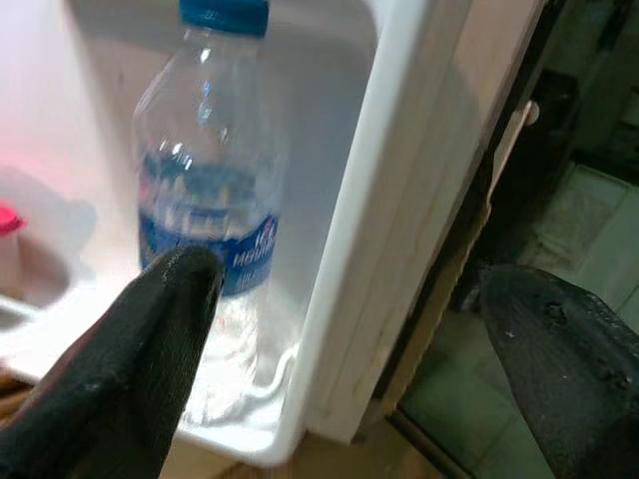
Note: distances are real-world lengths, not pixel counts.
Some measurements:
Question: Tell me how far it is between the point at (87,144) and the point at (501,342).
Answer: 0.247m

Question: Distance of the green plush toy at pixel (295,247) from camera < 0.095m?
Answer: I don't see the green plush toy anywhere in the frame.

Question: From the camera, how far is the bottle at pixel (205,229)?
Answer: 0.164m

Question: Tell me the distance from the viewpoint to the point at (40,356).
Answer: 0.247m

